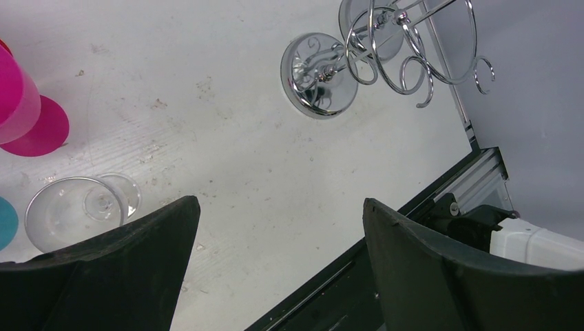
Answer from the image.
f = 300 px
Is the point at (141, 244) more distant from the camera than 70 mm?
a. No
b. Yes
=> b.
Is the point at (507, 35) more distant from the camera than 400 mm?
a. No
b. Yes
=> b.
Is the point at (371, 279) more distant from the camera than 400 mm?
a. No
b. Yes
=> b.
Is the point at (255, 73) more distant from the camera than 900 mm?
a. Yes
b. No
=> b.
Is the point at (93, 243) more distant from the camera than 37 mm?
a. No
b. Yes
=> b.
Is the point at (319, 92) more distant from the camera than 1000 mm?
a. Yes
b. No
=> b.
